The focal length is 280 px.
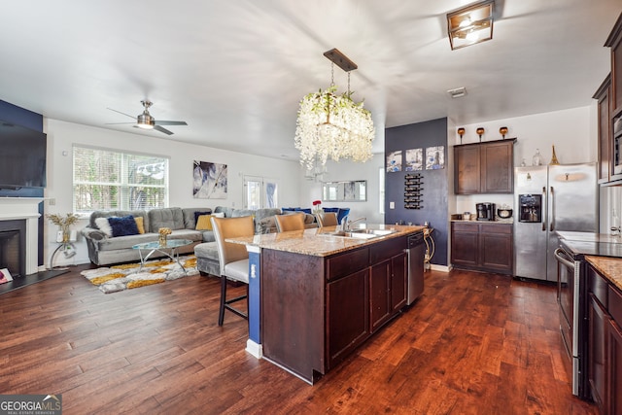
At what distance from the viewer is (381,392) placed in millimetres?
1702

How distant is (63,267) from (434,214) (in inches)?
257

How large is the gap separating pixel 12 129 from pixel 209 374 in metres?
4.55

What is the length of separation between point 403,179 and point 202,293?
12.6 ft

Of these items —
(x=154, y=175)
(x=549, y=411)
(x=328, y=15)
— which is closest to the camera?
(x=549, y=411)

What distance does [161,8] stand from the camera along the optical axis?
2.07 meters

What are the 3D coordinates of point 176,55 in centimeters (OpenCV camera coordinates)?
(-134, -151, 274)

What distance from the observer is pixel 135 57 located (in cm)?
277

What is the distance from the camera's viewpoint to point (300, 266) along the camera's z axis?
183cm

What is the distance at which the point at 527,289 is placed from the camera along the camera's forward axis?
3748 mm

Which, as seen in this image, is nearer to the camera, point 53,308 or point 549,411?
point 549,411

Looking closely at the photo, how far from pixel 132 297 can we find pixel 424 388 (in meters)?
3.26

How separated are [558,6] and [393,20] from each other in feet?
3.88

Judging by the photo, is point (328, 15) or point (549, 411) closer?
point (549, 411)

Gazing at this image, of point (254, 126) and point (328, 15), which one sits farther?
point (254, 126)

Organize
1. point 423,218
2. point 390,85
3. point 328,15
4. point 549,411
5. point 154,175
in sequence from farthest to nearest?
point 154,175
point 423,218
point 390,85
point 328,15
point 549,411

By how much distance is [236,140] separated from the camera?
657 cm

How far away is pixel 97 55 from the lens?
272 centimetres

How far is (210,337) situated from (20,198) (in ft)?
13.6

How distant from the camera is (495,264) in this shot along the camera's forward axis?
442cm

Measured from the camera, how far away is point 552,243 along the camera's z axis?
12.7ft

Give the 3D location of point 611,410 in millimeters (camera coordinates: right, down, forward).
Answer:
(1336, 902, 1226)

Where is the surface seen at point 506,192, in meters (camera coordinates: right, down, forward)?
(3.17, -0.24, 4.46)
